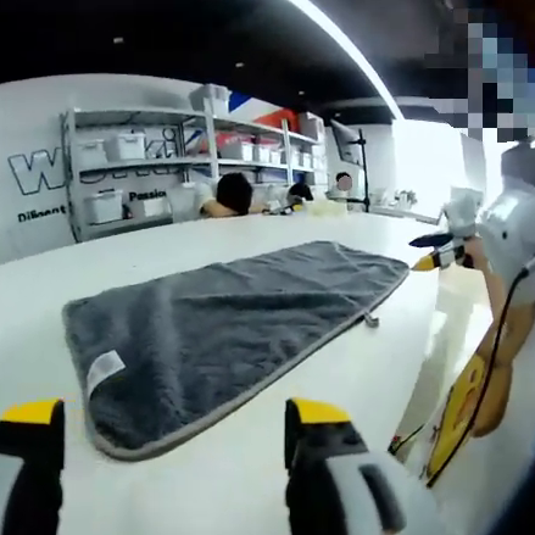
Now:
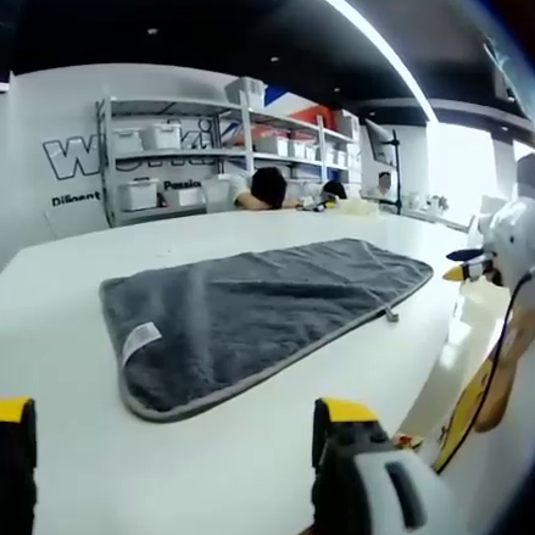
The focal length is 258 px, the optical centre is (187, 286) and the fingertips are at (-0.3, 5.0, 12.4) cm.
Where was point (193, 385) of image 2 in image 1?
[163, 418]
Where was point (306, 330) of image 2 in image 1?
[282, 347]
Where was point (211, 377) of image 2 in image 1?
[182, 407]
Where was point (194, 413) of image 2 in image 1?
[166, 449]
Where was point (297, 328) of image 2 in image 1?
[273, 344]
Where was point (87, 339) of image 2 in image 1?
[51, 369]
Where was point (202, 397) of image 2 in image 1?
[174, 432]
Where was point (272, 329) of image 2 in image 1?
[245, 348]
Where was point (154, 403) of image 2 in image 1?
[123, 441]
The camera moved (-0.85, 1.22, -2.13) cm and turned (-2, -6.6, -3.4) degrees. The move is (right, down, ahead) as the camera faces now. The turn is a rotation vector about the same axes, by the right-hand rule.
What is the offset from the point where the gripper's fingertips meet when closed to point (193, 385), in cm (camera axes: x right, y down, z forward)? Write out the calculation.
In image 1: (163, 418)
Lens distortion: too large to triangulate
Estimated depth: about 21.1 cm
Right of the camera: about 0.5 cm
Down from the camera: about 8.6 cm
From the fingertips = (right, down, depth) - fingertips = (0.5, 8.6, 21.1) - (-0.3, 5.0, 12.4) = (0.8, 3.6, 8.7) cm
Between the fingers? no
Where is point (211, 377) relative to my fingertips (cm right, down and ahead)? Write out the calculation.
In image 1: (182, 407)
Lens distortion: too large to triangulate
Estimated depth: about 22.0 cm
Right of the camera: about 2.2 cm
Down from the camera: about 8.1 cm
From the fingertips = (right, down, depth) - fingertips = (2.2, 8.1, 22.0) - (-0.3, 5.0, 12.4) = (2.5, 3.1, 9.6) cm
Between the fingers? no
